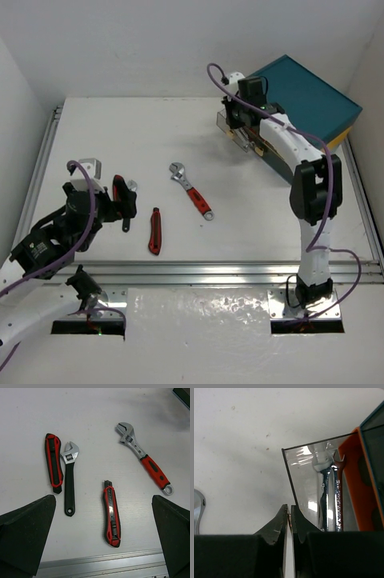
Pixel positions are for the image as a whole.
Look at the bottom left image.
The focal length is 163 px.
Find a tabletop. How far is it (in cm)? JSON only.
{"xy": [100, 411], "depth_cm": 48.1}
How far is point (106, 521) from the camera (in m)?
0.387
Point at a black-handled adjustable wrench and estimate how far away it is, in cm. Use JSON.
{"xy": [69, 476], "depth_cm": 39.7}
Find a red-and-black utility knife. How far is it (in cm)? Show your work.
Location: (111, 513)
Edge pixels: (110, 481), (113, 546)
Size in pixels = sqrt((113 - 110)^2 + (546 - 481)^2) = 65 px
Actual size ≈ 15.4 cm
Distance = focal length * actual size / size in pixels = 163 * 15.4 / 65 = 38.6 cm
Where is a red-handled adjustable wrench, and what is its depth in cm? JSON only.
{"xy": [144, 457], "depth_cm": 45.3}
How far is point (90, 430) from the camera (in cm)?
45.6
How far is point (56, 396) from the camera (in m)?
0.462
